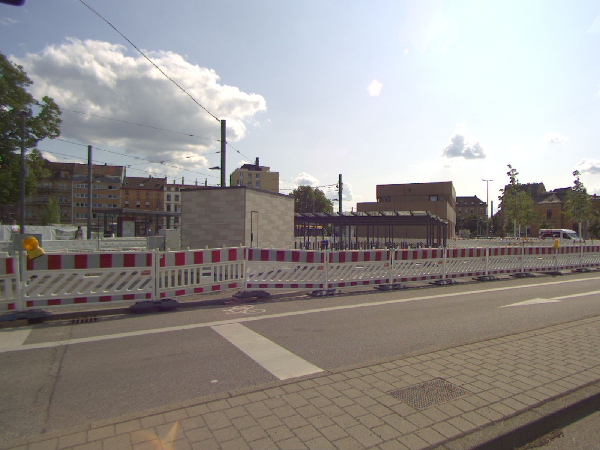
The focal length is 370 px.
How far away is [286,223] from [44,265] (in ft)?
30.6

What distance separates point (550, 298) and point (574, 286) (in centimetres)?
278

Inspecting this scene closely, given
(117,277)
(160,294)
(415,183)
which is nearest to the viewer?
(160,294)

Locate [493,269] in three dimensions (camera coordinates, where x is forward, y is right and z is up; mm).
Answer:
(12940, 6741, -1502)

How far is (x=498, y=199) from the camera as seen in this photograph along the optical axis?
24527 mm

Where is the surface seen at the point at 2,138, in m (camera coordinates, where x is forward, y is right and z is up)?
(38.56, -31.37, 8.70)

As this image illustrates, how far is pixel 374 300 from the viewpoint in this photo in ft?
26.7

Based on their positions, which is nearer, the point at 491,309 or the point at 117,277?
the point at 491,309

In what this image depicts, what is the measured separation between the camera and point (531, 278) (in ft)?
39.4

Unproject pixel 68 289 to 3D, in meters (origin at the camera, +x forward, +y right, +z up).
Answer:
(9.76, -6.17, -1.65)

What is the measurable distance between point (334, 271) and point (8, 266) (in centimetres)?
1098

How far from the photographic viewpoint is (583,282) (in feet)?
35.5

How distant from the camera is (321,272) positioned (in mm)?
14348

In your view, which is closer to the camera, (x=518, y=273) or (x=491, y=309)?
(x=491, y=309)

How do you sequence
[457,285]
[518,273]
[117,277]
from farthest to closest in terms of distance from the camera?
[518,273]
[117,277]
[457,285]

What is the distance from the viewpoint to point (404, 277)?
10.7 meters

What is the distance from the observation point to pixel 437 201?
1439 inches

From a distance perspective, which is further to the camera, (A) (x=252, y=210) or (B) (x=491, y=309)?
(A) (x=252, y=210)

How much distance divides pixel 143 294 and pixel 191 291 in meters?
0.98

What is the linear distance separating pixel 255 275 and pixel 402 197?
1475 inches

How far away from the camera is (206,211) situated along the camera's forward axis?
492 inches

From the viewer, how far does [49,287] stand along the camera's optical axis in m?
9.95

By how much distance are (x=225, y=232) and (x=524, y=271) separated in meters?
10.9
